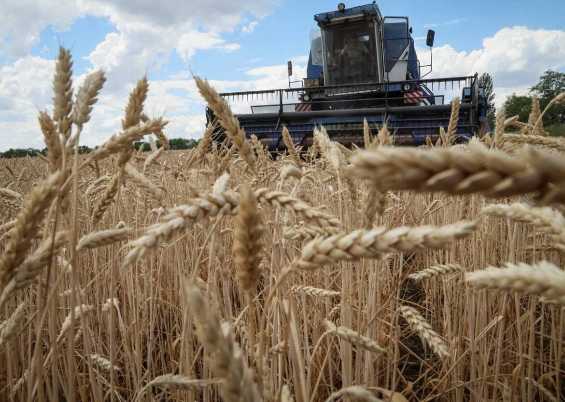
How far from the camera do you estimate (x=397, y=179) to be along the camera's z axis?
1.04 ft

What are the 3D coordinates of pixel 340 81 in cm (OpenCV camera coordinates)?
(173, -358, 1102)

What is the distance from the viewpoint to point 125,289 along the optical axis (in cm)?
209

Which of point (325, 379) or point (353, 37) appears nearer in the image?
point (325, 379)

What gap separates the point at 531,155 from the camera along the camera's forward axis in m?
0.30

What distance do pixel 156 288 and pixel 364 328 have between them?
1498 mm

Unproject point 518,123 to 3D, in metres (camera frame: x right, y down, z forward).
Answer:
(1.66, -0.55, 2.60)

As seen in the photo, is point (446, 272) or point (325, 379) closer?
point (446, 272)

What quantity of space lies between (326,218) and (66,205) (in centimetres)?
74

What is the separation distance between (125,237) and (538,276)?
0.92 m

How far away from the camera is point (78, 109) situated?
90 centimetres

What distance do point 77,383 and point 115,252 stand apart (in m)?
0.73

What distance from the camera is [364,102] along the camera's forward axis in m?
10.4

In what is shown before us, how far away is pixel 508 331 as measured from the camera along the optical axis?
6.32 ft

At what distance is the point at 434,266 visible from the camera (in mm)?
1379

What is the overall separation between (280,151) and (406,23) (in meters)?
6.14

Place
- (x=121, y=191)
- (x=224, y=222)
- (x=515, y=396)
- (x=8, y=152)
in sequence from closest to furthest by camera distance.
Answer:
(x=515, y=396) < (x=121, y=191) < (x=224, y=222) < (x=8, y=152)

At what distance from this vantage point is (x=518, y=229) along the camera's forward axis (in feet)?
7.37

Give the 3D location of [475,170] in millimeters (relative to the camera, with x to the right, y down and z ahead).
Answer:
(167, -26, 318)

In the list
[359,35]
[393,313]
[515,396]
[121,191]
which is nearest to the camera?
[515,396]

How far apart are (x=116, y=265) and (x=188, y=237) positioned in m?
0.72

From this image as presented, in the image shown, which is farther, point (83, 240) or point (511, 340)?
point (511, 340)

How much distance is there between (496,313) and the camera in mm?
2016
